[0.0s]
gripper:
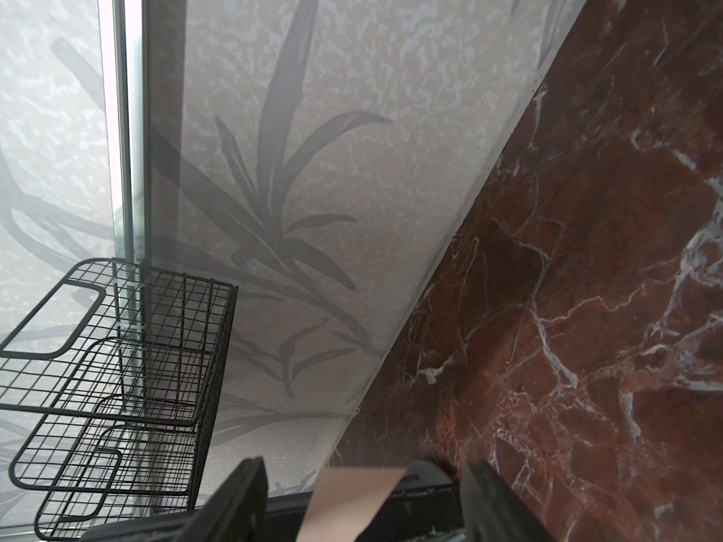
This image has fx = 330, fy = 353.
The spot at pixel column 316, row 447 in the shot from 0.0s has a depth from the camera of 802 mm.
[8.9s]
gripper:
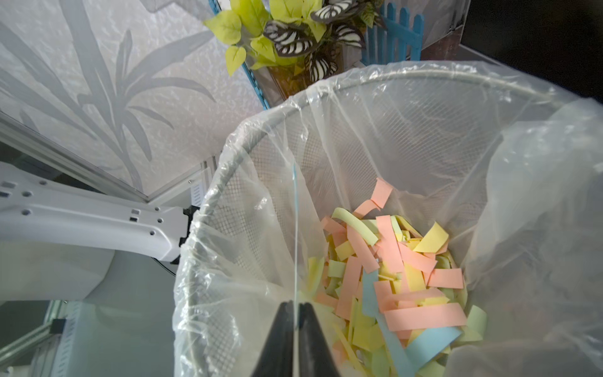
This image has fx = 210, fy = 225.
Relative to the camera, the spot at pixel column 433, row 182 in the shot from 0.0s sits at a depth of 448 mm.
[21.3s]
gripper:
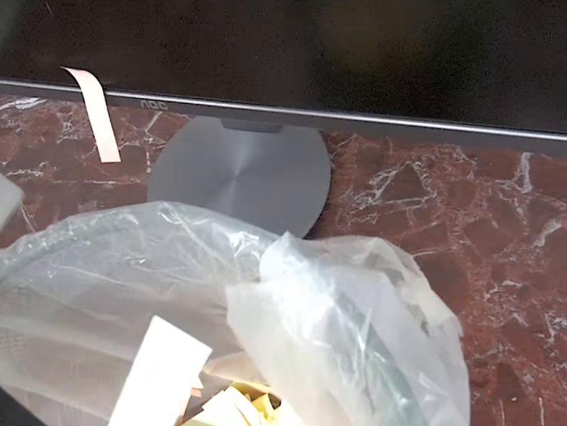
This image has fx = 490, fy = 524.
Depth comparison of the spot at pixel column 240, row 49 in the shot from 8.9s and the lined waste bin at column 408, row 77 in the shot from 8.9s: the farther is the spot at pixel column 240, row 49 in the shot from 8.9s.
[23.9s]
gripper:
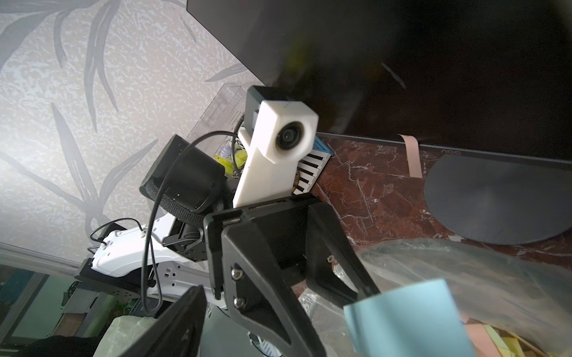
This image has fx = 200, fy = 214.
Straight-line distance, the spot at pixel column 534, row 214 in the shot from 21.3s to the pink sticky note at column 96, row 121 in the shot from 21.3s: 383 mm.
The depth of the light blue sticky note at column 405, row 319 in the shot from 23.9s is 68 mm.
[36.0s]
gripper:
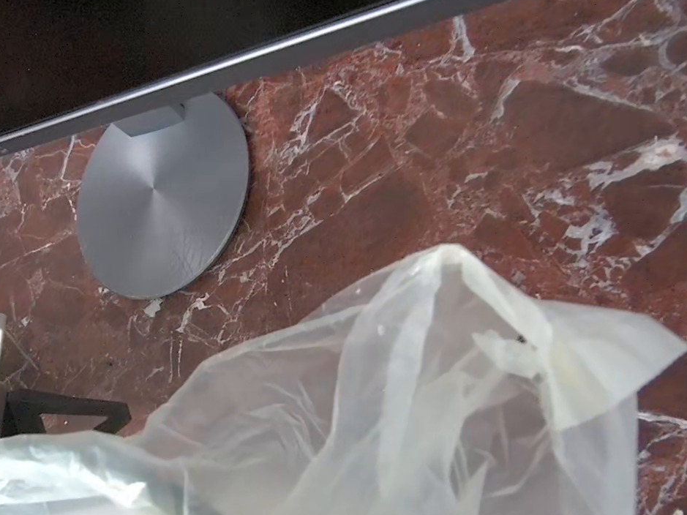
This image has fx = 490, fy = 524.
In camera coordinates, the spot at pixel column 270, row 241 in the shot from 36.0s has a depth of 418 mm.
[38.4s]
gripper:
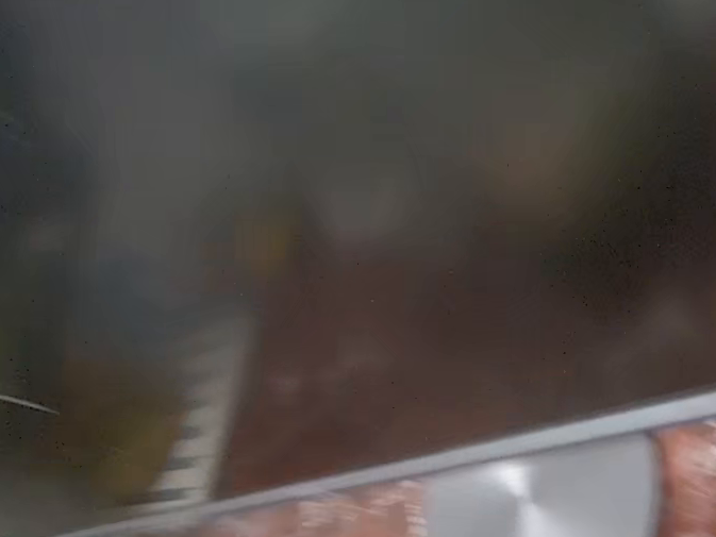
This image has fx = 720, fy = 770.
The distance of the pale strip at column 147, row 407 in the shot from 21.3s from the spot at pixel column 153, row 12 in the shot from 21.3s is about 208 mm.
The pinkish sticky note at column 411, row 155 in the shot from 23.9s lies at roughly 315 mm from the camera.
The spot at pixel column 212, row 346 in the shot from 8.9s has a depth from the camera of 118 mm.
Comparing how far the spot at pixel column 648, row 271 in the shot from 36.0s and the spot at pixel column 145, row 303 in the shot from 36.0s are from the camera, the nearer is the spot at pixel column 648, row 271 in the shot from 36.0s.
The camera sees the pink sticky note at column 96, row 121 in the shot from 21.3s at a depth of 375 mm.
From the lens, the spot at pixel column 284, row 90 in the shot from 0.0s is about 353 mm away.
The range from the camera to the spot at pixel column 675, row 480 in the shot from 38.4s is 402 mm.
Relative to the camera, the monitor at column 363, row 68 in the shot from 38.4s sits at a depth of 154 mm.
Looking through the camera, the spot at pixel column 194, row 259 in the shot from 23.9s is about 253 mm away.
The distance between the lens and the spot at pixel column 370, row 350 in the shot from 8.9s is 240 mm.
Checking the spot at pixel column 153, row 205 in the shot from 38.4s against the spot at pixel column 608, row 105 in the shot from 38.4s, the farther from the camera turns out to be the spot at pixel column 153, row 205 in the shot from 38.4s.
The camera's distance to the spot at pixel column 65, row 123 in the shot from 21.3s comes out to 628 mm.
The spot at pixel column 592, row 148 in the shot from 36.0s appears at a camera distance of 369 mm.
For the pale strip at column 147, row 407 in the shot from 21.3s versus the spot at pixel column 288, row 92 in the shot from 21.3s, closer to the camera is the pale strip at column 147, row 407 in the shot from 21.3s.
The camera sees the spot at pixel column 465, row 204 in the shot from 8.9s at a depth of 196 mm.
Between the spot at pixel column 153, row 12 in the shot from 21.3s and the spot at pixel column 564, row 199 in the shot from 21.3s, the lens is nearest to the spot at pixel column 153, row 12 in the shot from 21.3s.
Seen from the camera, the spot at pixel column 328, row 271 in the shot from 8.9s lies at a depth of 281 mm.
